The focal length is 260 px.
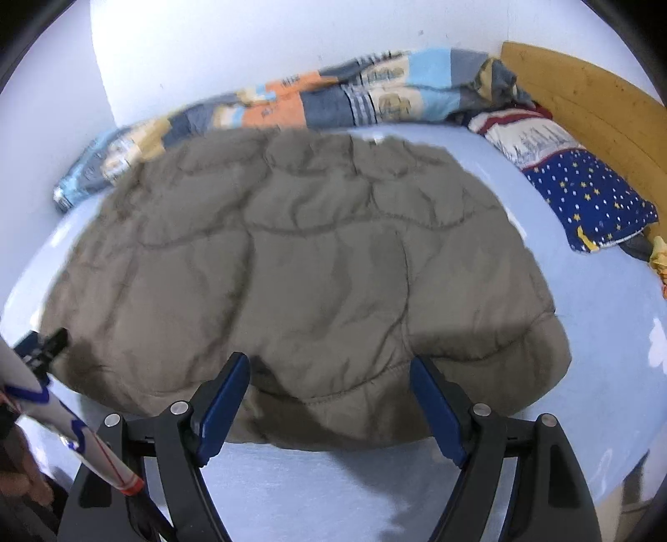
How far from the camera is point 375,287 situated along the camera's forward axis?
137mm

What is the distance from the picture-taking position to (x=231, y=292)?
134mm

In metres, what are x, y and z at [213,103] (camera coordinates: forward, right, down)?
(0.528, -0.323, -0.514)

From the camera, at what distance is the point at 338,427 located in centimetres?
11.7

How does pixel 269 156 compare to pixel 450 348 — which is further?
pixel 269 156

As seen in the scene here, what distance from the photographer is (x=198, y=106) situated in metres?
0.523

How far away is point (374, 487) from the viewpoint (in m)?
0.131

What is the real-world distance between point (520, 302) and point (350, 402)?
0.117 meters

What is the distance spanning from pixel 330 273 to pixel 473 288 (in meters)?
0.085

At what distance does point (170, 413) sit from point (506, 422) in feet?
0.360

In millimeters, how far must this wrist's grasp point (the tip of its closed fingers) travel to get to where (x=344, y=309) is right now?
26

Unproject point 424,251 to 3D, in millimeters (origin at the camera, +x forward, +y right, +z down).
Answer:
(152, 60, -22)

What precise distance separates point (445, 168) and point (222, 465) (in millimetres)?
331

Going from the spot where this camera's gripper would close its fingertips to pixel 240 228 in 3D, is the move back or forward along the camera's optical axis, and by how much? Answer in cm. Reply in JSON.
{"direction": "forward", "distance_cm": 2.8}

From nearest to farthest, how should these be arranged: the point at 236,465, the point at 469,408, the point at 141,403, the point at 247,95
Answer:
the point at 469,408, the point at 141,403, the point at 236,465, the point at 247,95

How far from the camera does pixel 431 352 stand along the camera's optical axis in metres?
0.123

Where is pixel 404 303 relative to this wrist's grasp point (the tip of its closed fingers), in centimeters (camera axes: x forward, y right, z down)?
(0.6, 4.0, -2.7)

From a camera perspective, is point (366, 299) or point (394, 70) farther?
point (394, 70)

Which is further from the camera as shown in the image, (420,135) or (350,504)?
(420,135)

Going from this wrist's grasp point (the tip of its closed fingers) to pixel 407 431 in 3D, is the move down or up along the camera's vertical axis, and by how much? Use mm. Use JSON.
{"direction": "down", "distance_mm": 41}

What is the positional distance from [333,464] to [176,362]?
0.393ft

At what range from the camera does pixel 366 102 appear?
1.647ft

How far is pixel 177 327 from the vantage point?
0.123 meters

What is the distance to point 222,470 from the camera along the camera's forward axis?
141mm

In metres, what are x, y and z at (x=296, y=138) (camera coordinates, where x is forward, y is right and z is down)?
(0.235, -0.034, -0.154)

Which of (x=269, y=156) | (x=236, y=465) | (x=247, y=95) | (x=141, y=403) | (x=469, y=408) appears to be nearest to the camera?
(x=469, y=408)

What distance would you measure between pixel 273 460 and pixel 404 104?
711 millimetres
